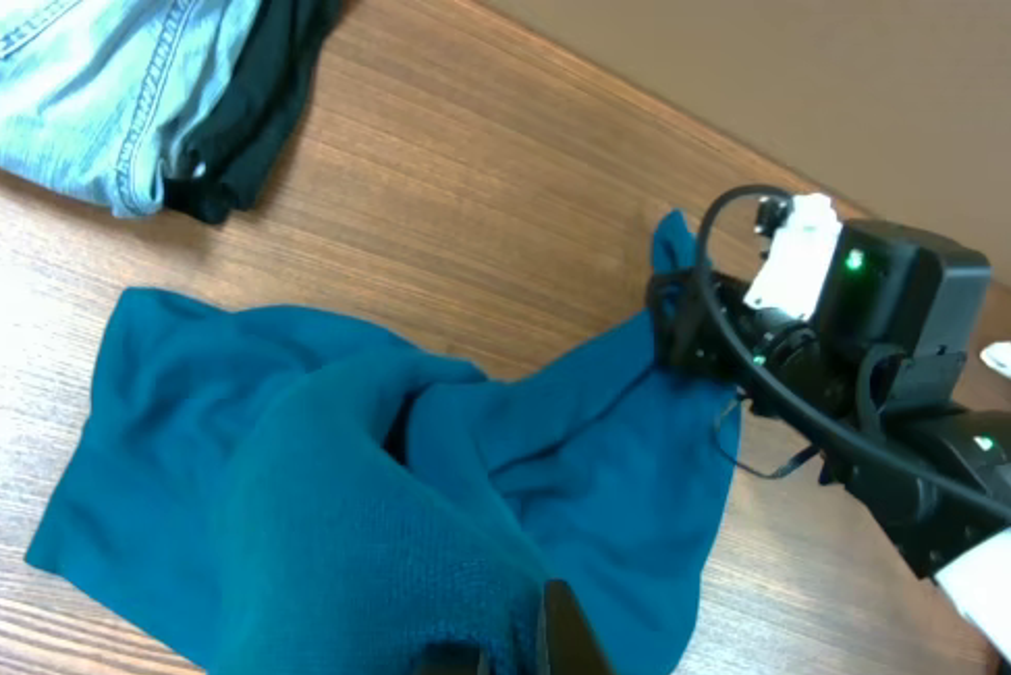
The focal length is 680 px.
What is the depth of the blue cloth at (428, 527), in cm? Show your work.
Actual span ≈ 41.7 cm
Endpoints: (49, 507), (710, 543)
Apparent span = √((710 − 49)² + (543 − 507)²) = 662 px
Depth = focal length × actual span / apparent span = 680 × 41.7 / 662 = 42.8 cm
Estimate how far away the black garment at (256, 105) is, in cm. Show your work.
Actual span ≈ 4.8 cm
Endpoints: (226, 89), (296, 126)
Apparent span = √((296 − 226)² + (126 − 89)²) = 79 px
Depth = focal length × actual span / apparent span = 680 × 4.8 / 79 = 41.3 cm
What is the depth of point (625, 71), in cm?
57.1
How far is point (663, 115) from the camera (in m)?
0.587
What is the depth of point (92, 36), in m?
0.360
